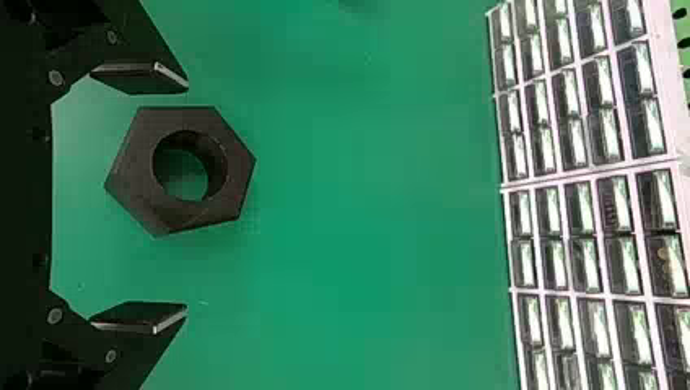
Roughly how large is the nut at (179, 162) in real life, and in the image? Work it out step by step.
Physical size ≈ 8.5 cm
Endpoints: (179, 108), (179, 231)
Apparent size = 231 - 108 = 123 px
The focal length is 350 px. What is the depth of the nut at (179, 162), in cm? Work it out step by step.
Depth = focal length · physical size / apparent size = 350 · 8.5 / 123 = 24.2 cm
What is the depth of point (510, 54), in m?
0.583
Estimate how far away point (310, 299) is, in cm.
34.2
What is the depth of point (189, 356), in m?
0.273
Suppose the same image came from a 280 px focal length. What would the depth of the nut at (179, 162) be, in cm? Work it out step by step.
Depth = focal length · physical size / apparent size = 280 · 8.5 / 123 = 19.3 cm
